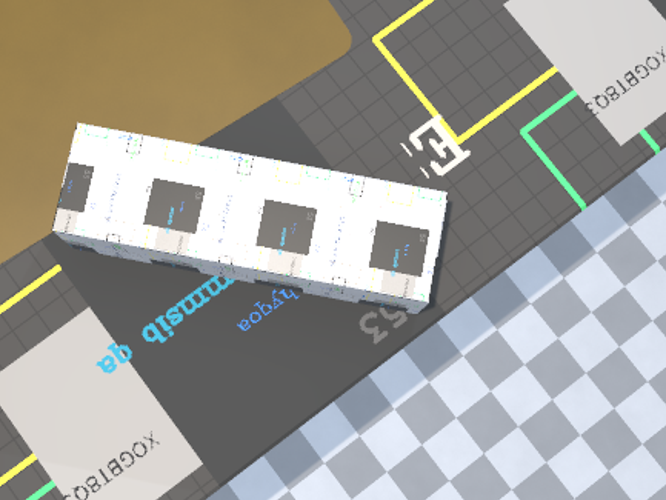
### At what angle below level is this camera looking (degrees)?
80

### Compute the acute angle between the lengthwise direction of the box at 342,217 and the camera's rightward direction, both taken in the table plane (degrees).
11

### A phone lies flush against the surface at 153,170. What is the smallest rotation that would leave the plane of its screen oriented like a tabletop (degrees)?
0

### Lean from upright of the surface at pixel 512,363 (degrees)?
90

